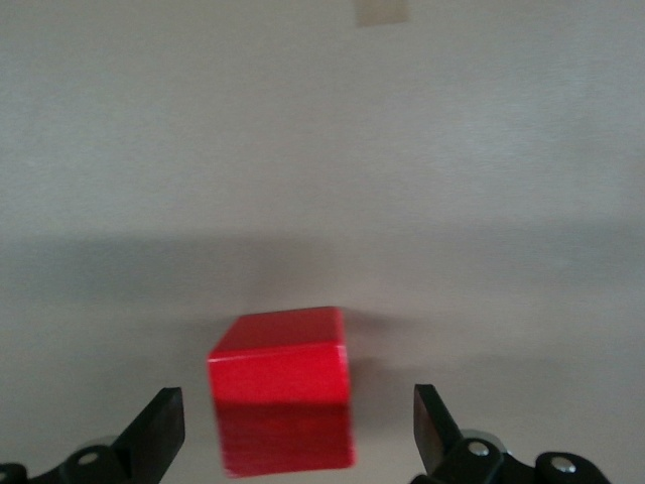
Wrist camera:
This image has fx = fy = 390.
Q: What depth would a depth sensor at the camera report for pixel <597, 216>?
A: Approx. 7.0 in.
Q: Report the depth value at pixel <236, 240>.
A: Approx. 7.1 in.
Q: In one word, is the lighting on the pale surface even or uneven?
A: Uneven
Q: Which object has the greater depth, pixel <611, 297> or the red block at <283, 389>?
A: Pixel <611, 297>.
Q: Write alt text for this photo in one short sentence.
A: A red block sits on a pale surface between two black gripper fingers.
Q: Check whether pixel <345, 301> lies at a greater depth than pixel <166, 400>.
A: Yes.
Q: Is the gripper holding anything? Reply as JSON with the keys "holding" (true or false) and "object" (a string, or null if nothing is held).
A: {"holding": false, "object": null}
